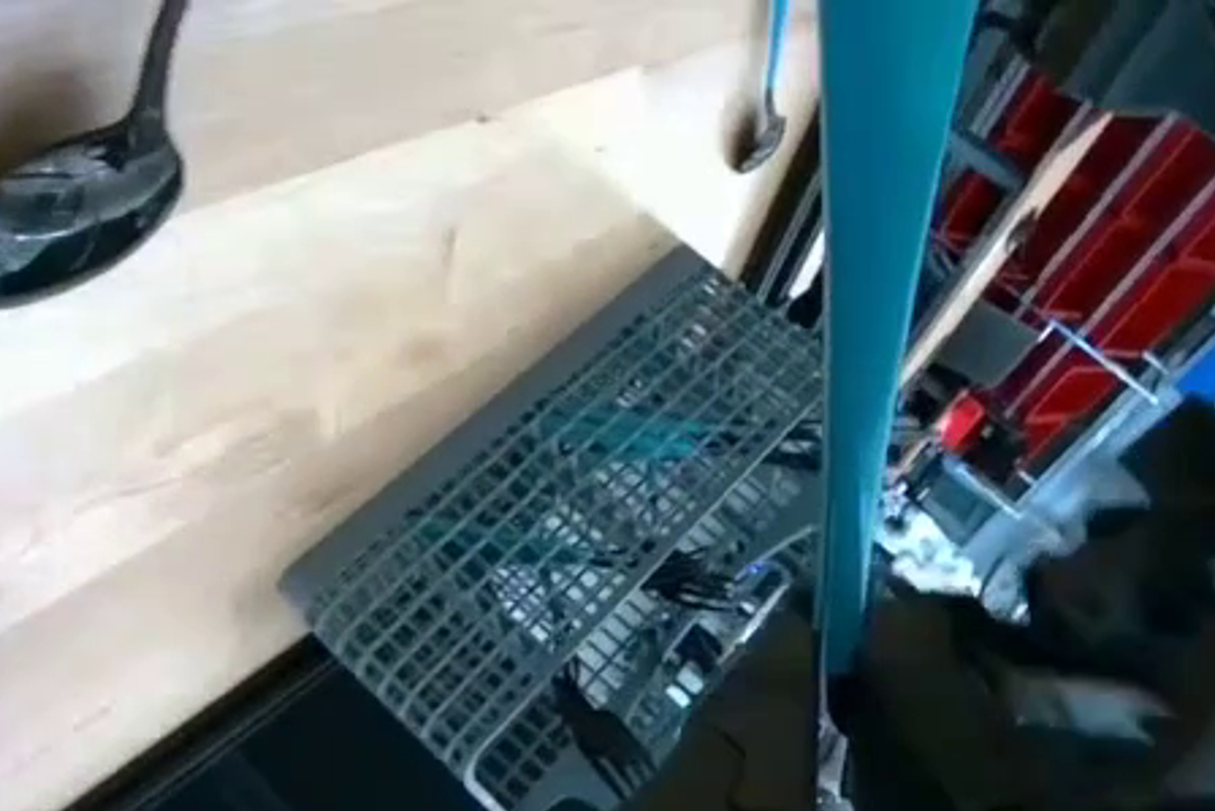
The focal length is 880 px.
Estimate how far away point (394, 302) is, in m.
0.346
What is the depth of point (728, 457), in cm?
48.0
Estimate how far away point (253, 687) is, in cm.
46.1
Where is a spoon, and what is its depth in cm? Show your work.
Pixel: (82, 202)
Edges: (63, 141), (156, 228)
Span in the image = sqrt((156 - 63)^2 + (228 - 141)^2) = 127 px
Real span ≈ 2.9 cm
Depth = focal length * real span / span in the image = 880 * 2.9 / 127 = 20.1 cm
